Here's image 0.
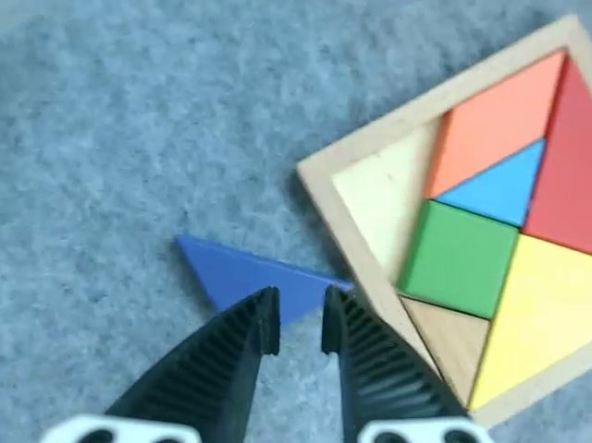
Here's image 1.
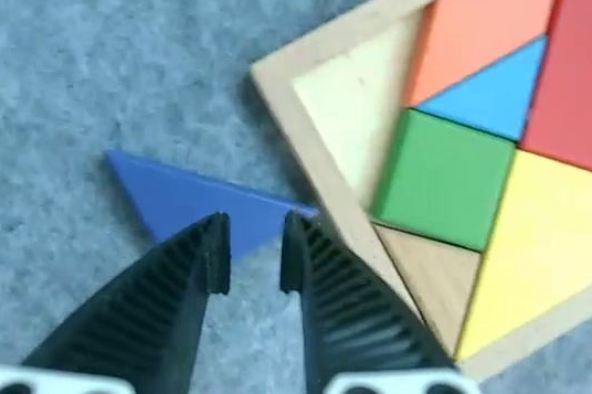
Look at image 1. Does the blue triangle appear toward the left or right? right
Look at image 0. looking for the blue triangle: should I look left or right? right
